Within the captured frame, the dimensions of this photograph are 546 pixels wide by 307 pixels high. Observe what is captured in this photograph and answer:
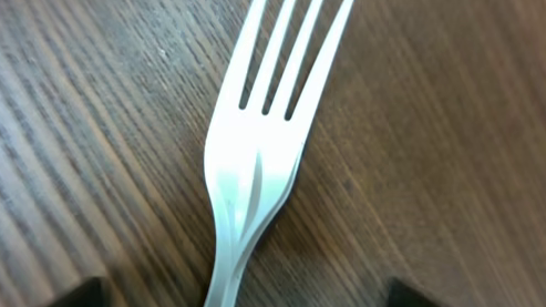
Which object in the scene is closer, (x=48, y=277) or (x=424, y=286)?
(x=48, y=277)

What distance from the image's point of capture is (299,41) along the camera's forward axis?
0.105 m

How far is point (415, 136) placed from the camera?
4.47 inches

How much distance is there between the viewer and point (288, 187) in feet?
0.347

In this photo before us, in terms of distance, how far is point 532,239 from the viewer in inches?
4.87

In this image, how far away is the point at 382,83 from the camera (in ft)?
0.362

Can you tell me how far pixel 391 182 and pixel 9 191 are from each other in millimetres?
111

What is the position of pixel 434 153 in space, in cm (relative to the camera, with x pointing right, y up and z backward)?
(5.0, 0.0, -11.5)

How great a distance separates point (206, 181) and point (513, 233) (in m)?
0.102

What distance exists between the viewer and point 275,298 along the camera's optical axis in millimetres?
109

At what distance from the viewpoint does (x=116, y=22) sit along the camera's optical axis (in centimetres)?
9.6

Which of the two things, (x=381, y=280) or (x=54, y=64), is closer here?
(x=54, y=64)

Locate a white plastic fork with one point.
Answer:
[264,156]

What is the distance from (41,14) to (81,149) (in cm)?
3.7

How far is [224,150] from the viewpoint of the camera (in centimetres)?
10.2

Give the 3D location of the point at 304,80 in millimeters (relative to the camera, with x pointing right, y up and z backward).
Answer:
(9, 21, -106)
